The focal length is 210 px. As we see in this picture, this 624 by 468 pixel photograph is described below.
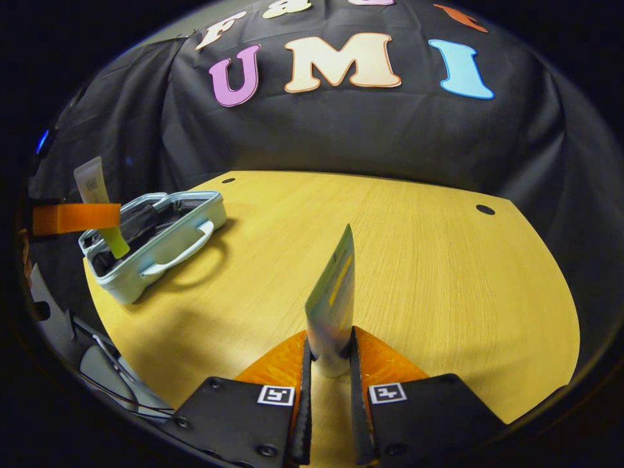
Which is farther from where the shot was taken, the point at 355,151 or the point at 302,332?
the point at 355,151

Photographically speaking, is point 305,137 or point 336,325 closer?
point 336,325

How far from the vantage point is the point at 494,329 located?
0.532 feet

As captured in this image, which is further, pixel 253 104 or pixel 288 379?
pixel 253 104

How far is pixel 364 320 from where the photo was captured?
8.78 inches

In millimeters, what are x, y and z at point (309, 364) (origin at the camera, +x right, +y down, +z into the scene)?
(-3, 80, 92)

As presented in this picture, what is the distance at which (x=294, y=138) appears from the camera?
0.66 m

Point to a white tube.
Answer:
(333, 306)

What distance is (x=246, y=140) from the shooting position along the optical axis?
2.365ft

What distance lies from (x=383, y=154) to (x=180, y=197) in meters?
0.62

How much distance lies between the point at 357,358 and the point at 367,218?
0.36m

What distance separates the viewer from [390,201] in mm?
486

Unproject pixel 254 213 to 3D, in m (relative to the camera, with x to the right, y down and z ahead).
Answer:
(-0.140, -0.056, 0.488)

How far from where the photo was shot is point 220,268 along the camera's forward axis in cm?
32.5

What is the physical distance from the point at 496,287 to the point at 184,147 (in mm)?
1288

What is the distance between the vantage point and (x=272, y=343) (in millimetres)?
206

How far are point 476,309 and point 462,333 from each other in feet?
0.17

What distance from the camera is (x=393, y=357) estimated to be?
90 millimetres
